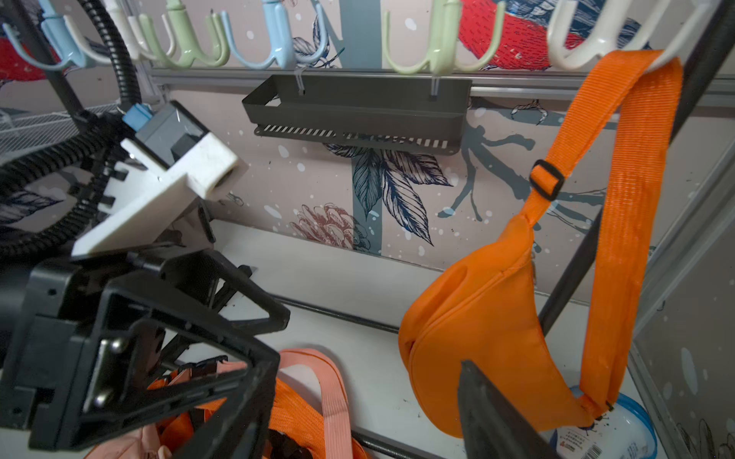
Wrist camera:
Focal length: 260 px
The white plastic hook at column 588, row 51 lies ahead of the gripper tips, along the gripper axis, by 13.6 centimeters.
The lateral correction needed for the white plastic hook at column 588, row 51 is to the right.
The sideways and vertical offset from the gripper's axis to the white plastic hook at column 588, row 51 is 14.4 centimeters right and 10.9 centimeters up.
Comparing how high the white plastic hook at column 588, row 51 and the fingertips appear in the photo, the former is higher.
